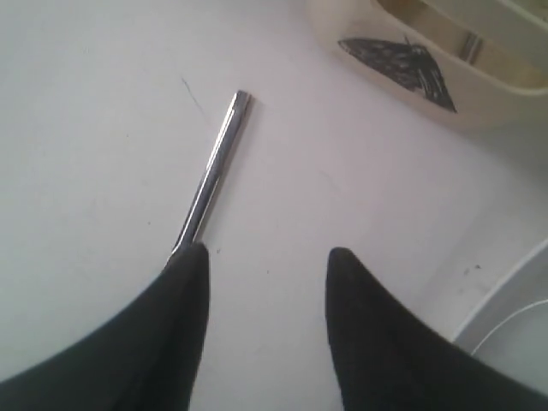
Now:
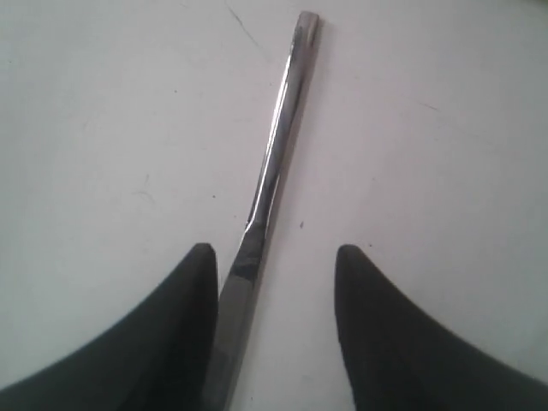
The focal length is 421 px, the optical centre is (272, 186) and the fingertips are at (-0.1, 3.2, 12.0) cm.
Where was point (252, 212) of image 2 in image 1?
[180, 238]
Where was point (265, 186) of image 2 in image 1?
[193, 218]
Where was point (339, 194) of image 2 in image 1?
[253, 230]
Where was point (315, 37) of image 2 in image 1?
[246, 111]
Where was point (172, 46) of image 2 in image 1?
[129, 100]
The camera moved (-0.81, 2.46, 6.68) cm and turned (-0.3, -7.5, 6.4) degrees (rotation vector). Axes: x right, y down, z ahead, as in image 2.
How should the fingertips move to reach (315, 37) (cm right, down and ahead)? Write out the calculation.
Match in image 1: (246, 111)
Lens distortion: small
Without the rotation = (246, 111) rotated by (0.3, 7.5, -6.4) degrees = (293, 109)
Parallax in y = 109 - 37 = 72 px
Pixels from centre = 109 - 186 = -77 px
Depth = (focal length · move down - pixels from centre · move ahead) / parallax = (421 · 2.46 - (-77) · 6.68) / 72 = (1035.66 - (-514.36)) / 72 = 1550.02 / 72 = 21.5 cm
Right of the camera = (x - centre x) · depth / focal length = (315 - 272) · 21.5 / 421 = 2.2 cm
Down from the camera = (y - centre y) · depth / focal length = (37 - 186) · 21.5 / 421 = -7.6 cm
Offset = (right, down, depth) - fingertips = (2.2, -7.6, 21.5) - (-0.1, 3.2, 12.0) = (2.3, -10.8, 9.5) cm
Between the fingers? no
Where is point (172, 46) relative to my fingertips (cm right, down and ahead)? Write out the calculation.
Match in image 1: (129, 100)
Lens distortion: small
Without the rotation = (129, 100) rotated by (0.3, 7.5, -6.4) degrees = (180, 114)
Parallax in y = 114 - 46 = 68 px
Pixels from centre = 114 - 186 = -72 px
Depth = (focal length · move down - pixels from centre · move ahead) / parallax = (421 · 2.46 - (-72) · 6.68) / 68 = (1035.66 - (-480.96)) / 68 = 1516.62 / 68 = 22.3 cm
Right of the camera = (x - centre x) · depth / focal length = (172 - 272) · 22.3 / 421 = -5.3 cm
Down from the camera = (y - centre y) · depth / focal length = (46 - 186) · 22.3 / 421 = -7.4 cm
Offset = (right, down, depth) - fingertips = (-5.3, -7.4, 22.3) - (-0.1, 3.2, 12.0) = (-5.2, -10.6, 10.3) cm
Between the fingers? no
